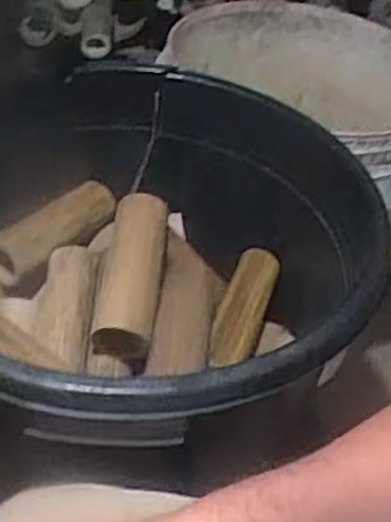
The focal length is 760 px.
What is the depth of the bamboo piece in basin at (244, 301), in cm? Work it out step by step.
Edge pixels: (261, 248), (225, 366)
True size ≈ 13.7 cm
Size in the image = √((261 − 225)² + (366 − 248)²) = 123 px
Distance = focal length × true size / size in the image = 760 × 13.7 / 123 = 84.7 cm
